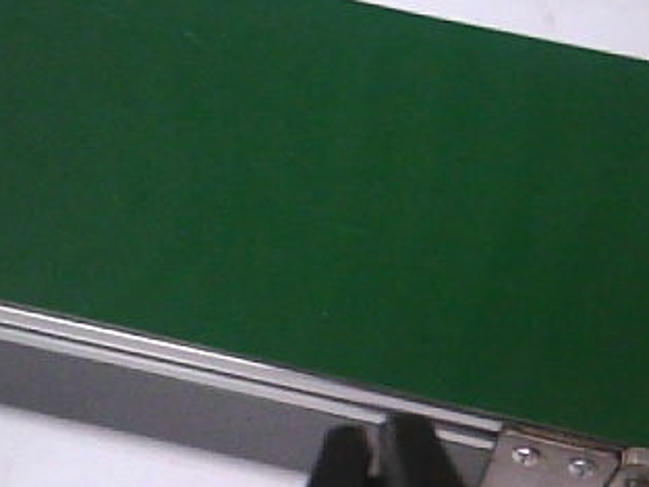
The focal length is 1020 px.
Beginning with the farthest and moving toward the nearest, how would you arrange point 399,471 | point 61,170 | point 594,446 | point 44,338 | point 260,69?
point 260,69 > point 61,170 > point 44,338 > point 594,446 > point 399,471

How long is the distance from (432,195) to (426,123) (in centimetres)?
2.9

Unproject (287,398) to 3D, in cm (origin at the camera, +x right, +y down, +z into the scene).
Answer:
(-1.1, 4.5, 29.4)

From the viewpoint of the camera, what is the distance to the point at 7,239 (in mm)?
305

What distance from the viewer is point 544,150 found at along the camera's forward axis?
0.333 meters

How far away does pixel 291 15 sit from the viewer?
361mm

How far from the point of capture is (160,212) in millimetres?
313

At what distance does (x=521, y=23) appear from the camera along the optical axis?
0.463 metres

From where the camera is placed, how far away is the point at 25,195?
1.032 feet

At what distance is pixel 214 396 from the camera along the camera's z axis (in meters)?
0.303

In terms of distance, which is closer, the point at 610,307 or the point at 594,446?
the point at 594,446

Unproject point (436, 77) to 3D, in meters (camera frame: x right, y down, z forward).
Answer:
(0.038, -0.057, 0.348)

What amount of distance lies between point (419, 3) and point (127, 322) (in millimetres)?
243

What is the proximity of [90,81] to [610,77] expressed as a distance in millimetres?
177

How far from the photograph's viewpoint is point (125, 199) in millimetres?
315

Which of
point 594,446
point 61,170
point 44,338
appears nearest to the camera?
point 594,446

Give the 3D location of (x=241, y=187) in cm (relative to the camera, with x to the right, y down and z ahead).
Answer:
(-2.6, -1.7, 31.9)

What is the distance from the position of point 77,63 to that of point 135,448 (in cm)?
13.0

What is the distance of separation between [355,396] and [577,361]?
0.211 feet

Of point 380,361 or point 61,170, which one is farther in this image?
point 61,170

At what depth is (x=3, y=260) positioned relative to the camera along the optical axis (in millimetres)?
302

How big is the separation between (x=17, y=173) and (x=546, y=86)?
17.6cm

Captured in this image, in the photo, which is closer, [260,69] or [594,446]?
[594,446]
